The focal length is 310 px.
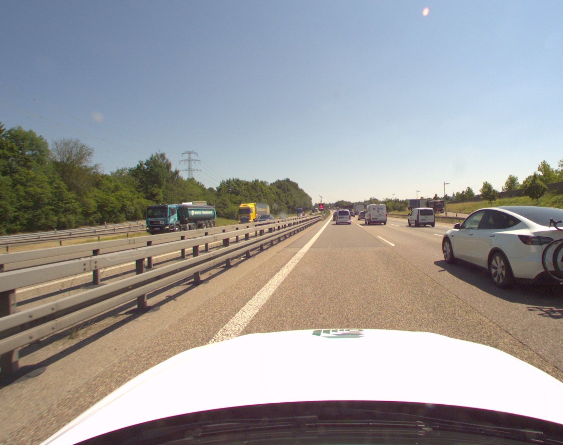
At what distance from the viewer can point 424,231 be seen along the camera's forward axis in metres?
21.3

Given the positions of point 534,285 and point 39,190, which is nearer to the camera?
point 534,285

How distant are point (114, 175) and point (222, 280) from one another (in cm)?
8503

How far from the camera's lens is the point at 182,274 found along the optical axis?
6.04 meters

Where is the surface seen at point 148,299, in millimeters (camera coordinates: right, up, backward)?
(-2106, -1250, -5682)

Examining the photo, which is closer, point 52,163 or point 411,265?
point 411,265

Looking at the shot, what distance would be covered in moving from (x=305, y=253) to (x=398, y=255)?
3.49m

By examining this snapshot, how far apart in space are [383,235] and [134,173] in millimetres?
79630

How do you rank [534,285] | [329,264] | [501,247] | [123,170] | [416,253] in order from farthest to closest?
[123,170] > [416,253] > [329,264] > [501,247] > [534,285]

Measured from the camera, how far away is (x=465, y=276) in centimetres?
659

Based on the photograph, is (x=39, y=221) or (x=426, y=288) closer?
(x=426, y=288)

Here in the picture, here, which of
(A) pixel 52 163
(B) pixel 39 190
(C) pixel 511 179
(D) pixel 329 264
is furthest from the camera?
(C) pixel 511 179

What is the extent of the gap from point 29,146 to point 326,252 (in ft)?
170

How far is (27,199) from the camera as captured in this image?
148 feet

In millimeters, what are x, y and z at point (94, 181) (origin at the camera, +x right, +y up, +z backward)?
(-33512, 7586, -64465)

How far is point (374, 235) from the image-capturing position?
18902mm

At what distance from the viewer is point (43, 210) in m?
46.8

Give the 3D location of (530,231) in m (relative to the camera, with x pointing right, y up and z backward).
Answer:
(4.36, -0.16, -4.81)

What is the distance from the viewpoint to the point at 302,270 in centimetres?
850

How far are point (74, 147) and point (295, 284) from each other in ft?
200

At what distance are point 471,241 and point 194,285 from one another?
20.9 feet

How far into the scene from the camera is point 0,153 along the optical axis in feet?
147

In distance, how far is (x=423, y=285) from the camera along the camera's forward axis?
6062mm
